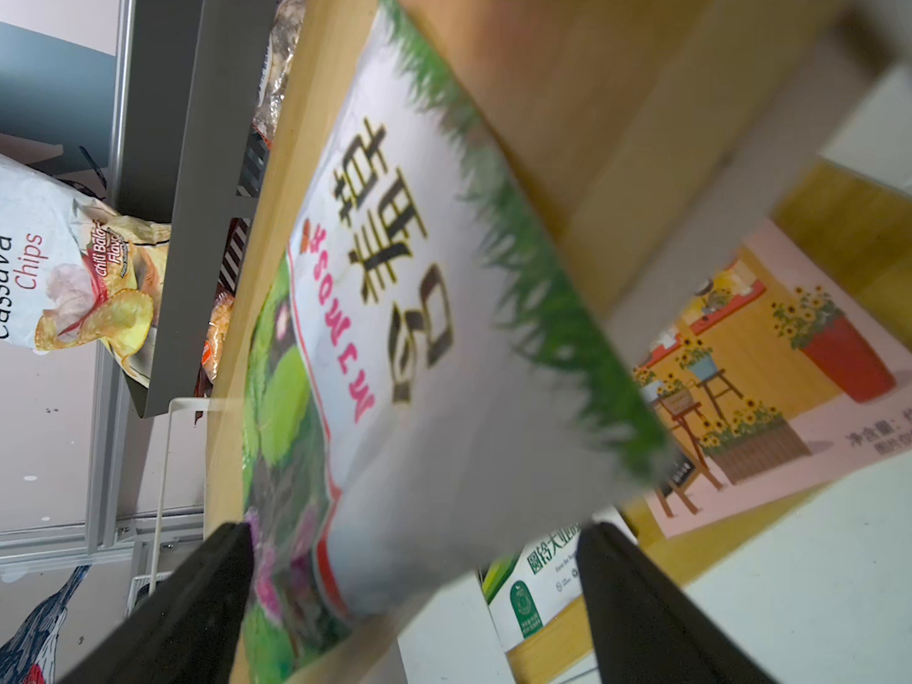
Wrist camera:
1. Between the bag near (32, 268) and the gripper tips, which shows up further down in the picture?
the gripper tips
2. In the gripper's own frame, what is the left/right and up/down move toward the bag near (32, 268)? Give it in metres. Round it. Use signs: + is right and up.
[-0.28, -0.03]
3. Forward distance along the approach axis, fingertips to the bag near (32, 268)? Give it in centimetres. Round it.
23
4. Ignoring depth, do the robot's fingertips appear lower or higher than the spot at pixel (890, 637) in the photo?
higher
